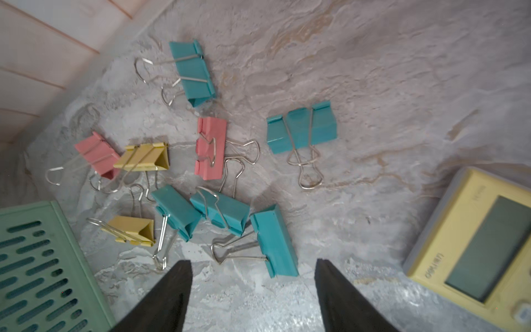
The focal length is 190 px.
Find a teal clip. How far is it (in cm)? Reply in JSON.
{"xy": [274, 241], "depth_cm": 15.2}
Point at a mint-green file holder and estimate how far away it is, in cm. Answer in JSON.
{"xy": [38, 259], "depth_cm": 20.2}
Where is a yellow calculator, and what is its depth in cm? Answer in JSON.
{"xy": [473, 246], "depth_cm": 11.7}
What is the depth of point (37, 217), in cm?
22.1
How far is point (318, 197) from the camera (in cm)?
15.4
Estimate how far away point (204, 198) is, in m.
0.16
